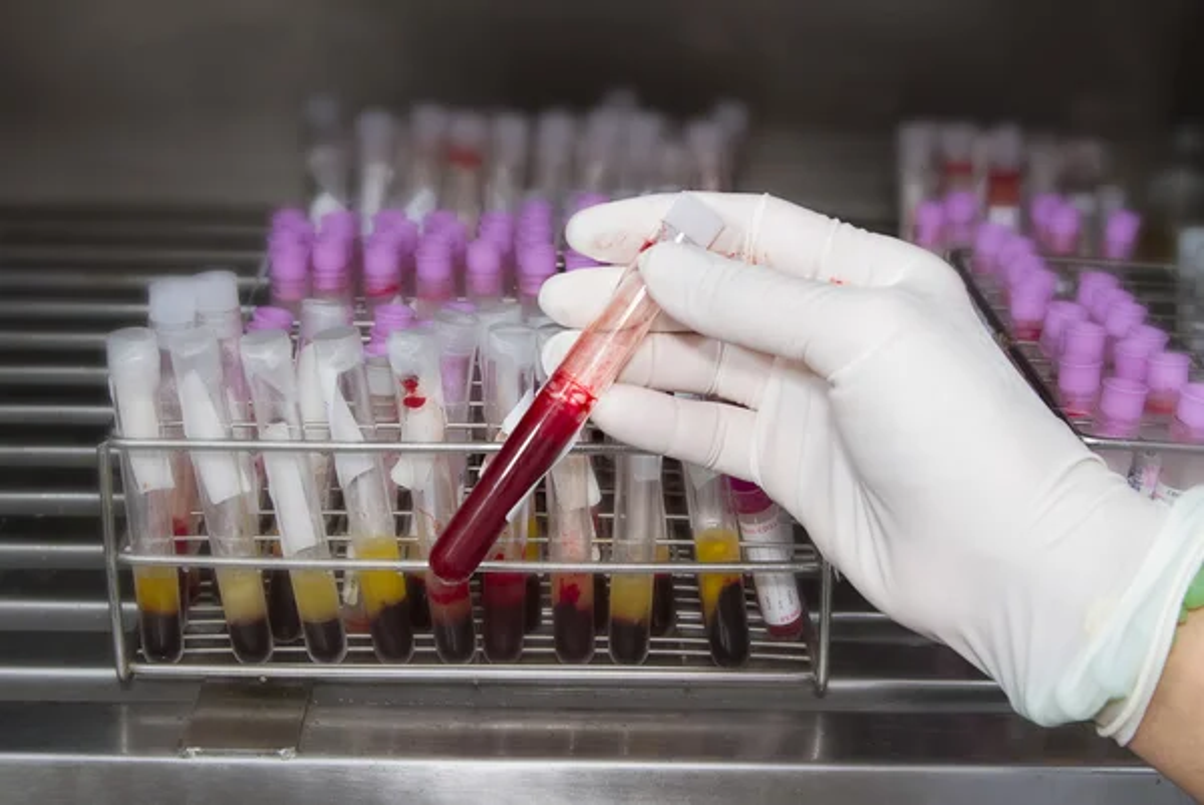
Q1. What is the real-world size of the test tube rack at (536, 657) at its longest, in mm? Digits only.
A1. 205

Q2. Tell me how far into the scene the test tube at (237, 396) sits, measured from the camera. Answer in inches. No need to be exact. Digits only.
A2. 23

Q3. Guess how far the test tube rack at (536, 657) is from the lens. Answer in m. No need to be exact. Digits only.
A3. 0.60

